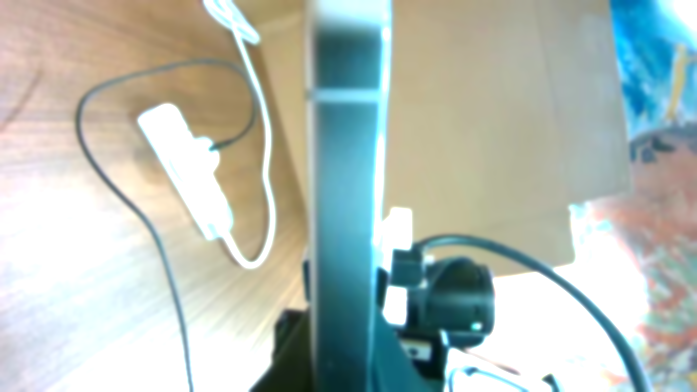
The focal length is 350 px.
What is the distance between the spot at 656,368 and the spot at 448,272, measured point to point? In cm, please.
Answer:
296.1
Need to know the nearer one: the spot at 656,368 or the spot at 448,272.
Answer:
spot at 448,272
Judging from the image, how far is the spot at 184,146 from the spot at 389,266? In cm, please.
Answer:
41.4
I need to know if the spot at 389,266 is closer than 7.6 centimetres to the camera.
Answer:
no
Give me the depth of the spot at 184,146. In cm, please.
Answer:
48.4
